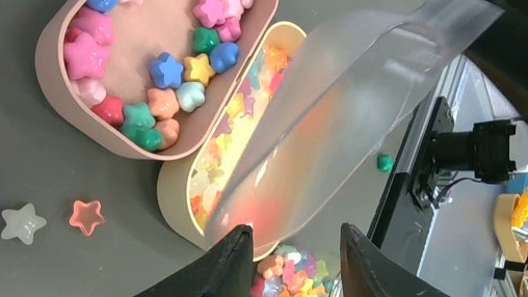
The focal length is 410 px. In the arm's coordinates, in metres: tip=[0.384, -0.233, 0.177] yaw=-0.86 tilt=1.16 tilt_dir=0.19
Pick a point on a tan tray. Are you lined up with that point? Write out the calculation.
Tan tray: pixel (152, 28)
Going straight down, the gripper lands at: (107, 220)
Gap right in the image ≈ 0.022 m
Gap up in the image ≈ 0.129 m
Image right, in the arm's axes = (cos(yaw), sin(yaw)) = (cos(-0.86), sin(-0.86)) = (0.652, -0.758)
Image up, in the arm's axes = (-sin(yaw), cos(yaw)) = (0.758, 0.652)
Move = gap right × image right + gap up × image up = 0.022 × (0.652, -0.758) + 0.129 × (0.758, 0.652) = (0.112, 0.067) m
Target = tip + move = (0.384, -0.233) + (0.112, 0.067) = (0.496, -0.166) m
Distance to move = √(0.112² + 0.067²) = 0.131 m
Lined up (within 0.02 m)? 0.131 ≥ 0.02, so no
